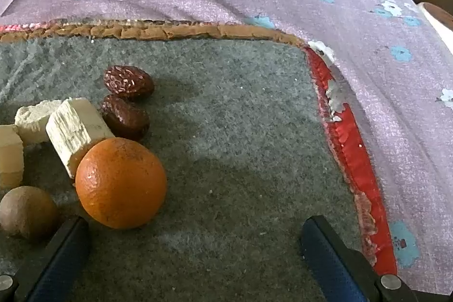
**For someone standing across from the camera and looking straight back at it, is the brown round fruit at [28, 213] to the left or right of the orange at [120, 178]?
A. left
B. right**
B

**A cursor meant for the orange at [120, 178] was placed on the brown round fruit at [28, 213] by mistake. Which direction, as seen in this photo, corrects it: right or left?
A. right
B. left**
A

